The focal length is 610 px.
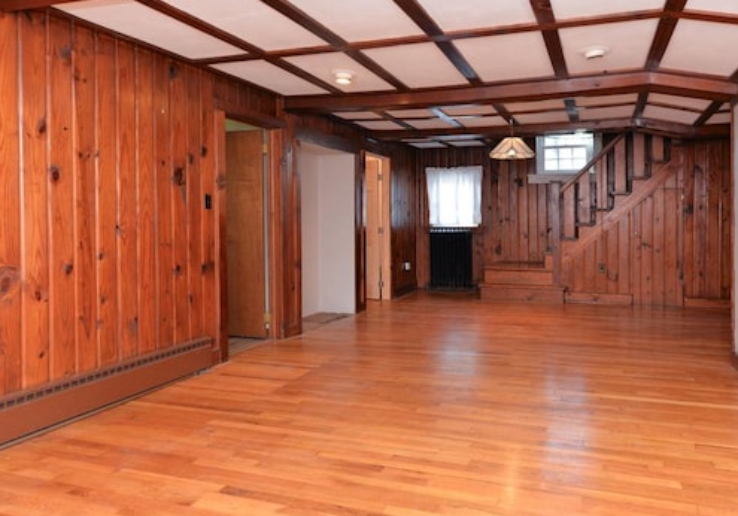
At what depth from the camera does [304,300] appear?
24.3 ft

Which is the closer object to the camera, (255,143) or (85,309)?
(85,309)

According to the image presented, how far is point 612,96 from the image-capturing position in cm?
545

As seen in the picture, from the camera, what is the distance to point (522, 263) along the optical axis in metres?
9.27

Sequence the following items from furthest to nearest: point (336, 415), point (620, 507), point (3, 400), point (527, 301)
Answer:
point (527, 301) → point (336, 415) → point (3, 400) → point (620, 507)

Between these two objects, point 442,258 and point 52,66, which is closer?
point 52,66

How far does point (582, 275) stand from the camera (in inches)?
333

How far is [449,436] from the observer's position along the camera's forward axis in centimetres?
328

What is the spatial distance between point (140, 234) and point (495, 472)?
2.66 metres

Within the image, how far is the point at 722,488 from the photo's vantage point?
264 centimetres

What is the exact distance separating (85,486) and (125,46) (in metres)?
2.63

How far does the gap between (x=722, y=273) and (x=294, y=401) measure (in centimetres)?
648

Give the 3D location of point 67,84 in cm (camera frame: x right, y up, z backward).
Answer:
(-172, 99, -340)

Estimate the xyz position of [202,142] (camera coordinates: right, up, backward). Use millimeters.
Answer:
(-1280, 886, -4588)

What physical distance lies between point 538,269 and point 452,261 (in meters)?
1.63

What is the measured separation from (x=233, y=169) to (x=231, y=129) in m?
0.40

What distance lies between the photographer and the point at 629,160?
325 inches

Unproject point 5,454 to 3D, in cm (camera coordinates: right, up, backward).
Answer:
(-180, -97, -301)

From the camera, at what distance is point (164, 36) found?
12.1 ft

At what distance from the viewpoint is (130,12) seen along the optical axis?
325 centimetres

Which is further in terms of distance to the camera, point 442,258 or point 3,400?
point 442,258

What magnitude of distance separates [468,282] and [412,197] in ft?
5.40

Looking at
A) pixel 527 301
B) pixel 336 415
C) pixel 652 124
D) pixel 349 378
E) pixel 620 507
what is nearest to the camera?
pixel 620 507
